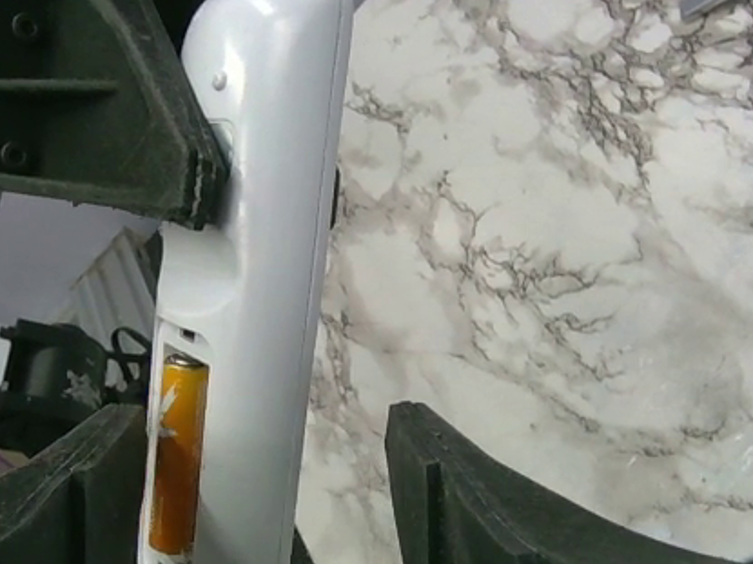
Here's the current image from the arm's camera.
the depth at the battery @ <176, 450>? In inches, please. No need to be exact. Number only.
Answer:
6
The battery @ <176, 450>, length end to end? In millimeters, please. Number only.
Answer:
42
